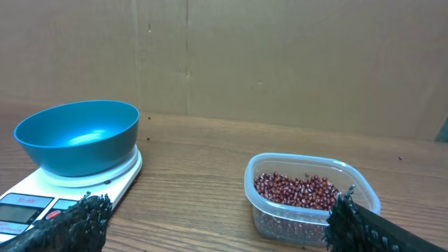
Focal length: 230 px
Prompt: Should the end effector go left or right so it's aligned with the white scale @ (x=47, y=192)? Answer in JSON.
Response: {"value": "left"}

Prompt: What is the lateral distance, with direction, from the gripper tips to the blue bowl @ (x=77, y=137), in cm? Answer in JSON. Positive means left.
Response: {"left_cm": 26.5}

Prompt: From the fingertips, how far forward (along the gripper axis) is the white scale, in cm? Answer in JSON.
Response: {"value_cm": 17.5}

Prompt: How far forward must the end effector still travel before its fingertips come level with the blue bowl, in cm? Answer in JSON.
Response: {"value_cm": 28.9}

